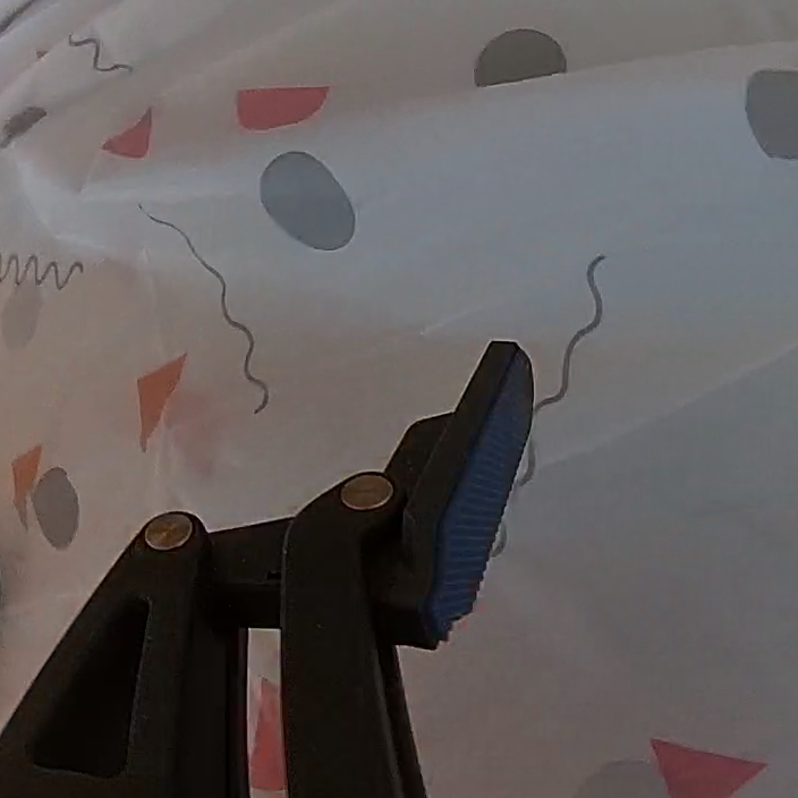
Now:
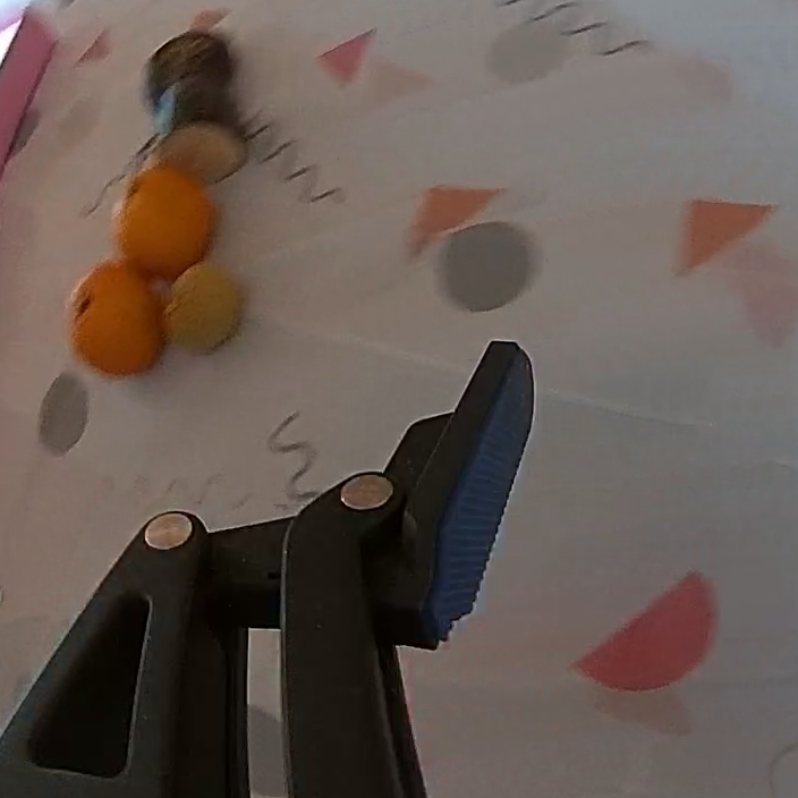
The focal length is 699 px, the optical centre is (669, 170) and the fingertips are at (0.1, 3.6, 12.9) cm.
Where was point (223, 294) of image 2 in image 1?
out of view
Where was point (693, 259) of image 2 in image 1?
[147, 431]
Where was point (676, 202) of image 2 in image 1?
[129, 388]
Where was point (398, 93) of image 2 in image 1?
out of view
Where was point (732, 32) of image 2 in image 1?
[115, 221]
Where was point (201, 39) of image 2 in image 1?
out of view
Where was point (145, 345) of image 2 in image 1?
out of view
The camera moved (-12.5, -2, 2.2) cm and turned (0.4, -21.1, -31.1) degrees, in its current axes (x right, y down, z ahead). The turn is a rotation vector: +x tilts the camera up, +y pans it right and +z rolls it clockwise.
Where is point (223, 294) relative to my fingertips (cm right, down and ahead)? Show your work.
In image 1: out of view, so can't triangulate
Depth by eye ≈ 18.8 cm
Right of the camera ≈ -14.3 cm
Down from the camera ≈ 4.0 cm
Offset = (right, down, depth) − fingertips = (-14.3, 4.0, 18.8) − (0.1, 3.6, 12.9) = (-14.4, 0.4, 5.9) cm
Between the fingers? no
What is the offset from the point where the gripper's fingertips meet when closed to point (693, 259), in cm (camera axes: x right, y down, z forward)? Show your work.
In image 1: (147, 431)
Lens distortion: too large to triangulate
Depth by eye ≈ 19.9 cm
Right of the camera = (x − centre x) × depth ÷ focal length = (693 − 669) × 19.9 ÷ 699 = 0.7 cm
Down from the camera = (y − centre y) × depth ÷ focal length = (259 − 170) × 19.9 ÷ 699 = 2.5 cm
Offset = (right, down, depth) − fingertips = (0.7, 2.5, 19.9) − (0.1, 3.6, 12.9) = (0.6, -1.1, 7.0) cm
Between the fingers? no
